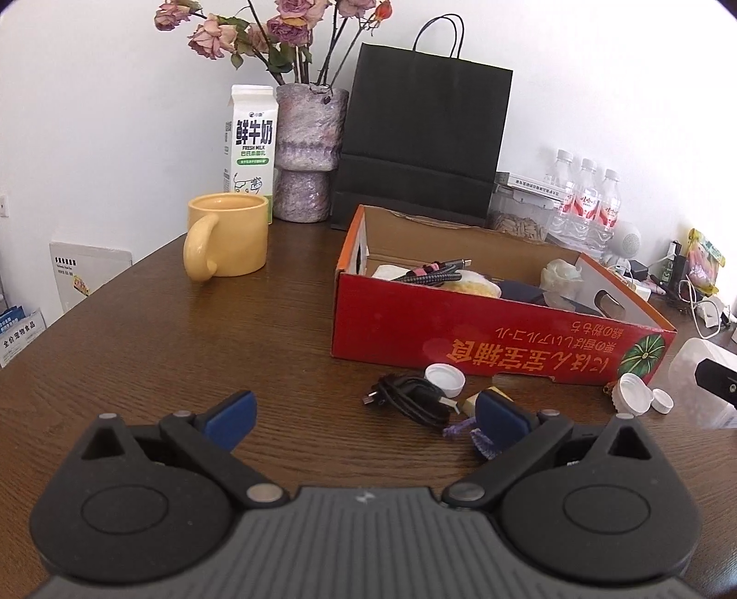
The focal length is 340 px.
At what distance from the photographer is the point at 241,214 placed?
0.33 metres

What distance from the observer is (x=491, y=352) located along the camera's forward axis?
0.25 meters

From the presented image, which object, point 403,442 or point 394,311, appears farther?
point 394,311

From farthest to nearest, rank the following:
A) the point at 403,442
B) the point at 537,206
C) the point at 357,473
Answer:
the point at 537,206, the point at 403,442, the point at 357,473

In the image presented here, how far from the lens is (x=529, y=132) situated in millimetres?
559

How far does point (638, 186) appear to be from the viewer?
22.31 inches

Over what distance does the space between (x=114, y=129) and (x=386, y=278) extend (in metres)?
0.79

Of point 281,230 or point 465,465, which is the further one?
point 281,230

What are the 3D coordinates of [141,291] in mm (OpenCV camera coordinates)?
(-236, -17, 306)

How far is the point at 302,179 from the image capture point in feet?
1.79

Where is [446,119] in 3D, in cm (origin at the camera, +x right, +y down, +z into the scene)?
(12.7, -30.0, 47.9)

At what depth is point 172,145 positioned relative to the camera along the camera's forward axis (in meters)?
0.62

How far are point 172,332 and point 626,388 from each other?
0.39 metres

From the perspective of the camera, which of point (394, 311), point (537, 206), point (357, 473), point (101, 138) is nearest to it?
point (357, 473)

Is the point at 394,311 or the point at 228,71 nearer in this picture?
the point at 394,311

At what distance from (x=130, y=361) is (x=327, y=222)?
0.44m

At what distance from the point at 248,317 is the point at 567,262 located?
42.9cm

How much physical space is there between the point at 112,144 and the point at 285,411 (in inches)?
33.80

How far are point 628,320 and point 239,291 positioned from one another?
16.94 inches

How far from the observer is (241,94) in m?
0.43

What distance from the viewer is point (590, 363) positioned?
0.819ft

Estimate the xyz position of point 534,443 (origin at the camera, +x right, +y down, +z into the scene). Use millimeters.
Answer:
(43, 35, 76)

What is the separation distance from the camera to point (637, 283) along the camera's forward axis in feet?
1.75
